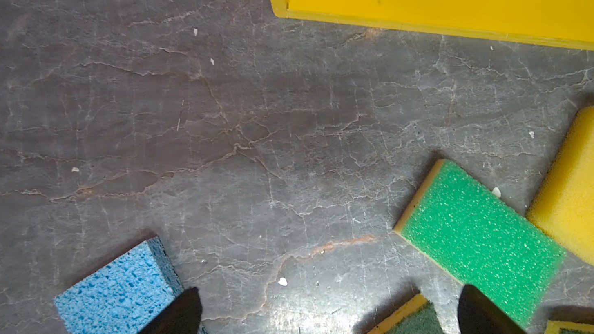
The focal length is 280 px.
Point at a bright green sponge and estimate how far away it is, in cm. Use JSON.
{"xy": [456, 222], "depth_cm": 21.1}
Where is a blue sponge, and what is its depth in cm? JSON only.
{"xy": [115, 301], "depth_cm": 20.2}
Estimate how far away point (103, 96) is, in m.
0.231
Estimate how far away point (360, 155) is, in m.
0.233
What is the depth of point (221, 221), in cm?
22.4
